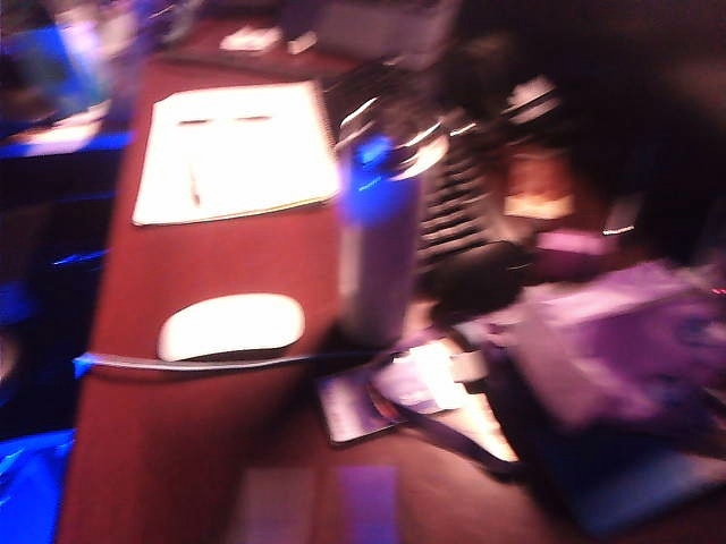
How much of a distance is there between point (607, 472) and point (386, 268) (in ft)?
0.71

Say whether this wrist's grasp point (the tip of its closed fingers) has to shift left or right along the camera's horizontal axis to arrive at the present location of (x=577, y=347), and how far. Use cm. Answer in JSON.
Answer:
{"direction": "right", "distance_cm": 15.2}

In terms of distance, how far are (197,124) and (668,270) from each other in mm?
614

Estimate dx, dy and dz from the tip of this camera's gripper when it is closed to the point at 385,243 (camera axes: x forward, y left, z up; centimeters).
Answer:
(28.0, -2.0, 5.7)

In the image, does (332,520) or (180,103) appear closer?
(332,520)

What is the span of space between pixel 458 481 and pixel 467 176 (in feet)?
1.13

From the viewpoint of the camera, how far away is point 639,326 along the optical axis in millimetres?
373

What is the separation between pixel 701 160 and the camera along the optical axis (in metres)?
0.55

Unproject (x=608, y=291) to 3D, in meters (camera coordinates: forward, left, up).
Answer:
(0.387, -0.178, -0.016)

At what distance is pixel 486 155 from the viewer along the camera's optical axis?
2.257ft

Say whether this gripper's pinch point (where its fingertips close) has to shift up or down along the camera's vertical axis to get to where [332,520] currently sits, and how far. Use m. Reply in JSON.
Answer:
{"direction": "down", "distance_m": 0.133}

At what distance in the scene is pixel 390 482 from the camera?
1.226 feet

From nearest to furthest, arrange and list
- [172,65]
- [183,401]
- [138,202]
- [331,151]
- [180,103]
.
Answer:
[183,401]
[138,202]
[331,151]
[180,103]
[172,65]

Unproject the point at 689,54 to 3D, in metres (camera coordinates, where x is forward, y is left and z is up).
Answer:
(0.544, -0.337, 0.227)

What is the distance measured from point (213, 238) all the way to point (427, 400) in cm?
29.7

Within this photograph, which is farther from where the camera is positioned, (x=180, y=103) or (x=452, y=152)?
(x=180, y=103)

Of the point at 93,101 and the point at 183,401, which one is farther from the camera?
the point at 93,101

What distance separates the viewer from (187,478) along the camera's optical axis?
1.217 feet

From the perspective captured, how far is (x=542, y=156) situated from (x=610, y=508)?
45.2 cm

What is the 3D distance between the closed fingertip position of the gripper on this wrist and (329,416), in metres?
0.32

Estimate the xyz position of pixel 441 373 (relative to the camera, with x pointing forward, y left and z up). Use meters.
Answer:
(0.436, -0.061, -0.087)

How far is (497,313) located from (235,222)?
1.000 ft

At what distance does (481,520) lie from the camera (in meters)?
0.36

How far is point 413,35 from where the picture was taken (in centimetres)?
88.0

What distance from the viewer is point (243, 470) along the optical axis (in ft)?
1.23

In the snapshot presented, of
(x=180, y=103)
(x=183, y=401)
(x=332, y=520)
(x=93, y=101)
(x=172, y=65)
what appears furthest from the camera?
(x=93, y=101)

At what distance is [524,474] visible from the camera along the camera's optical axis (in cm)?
38.1
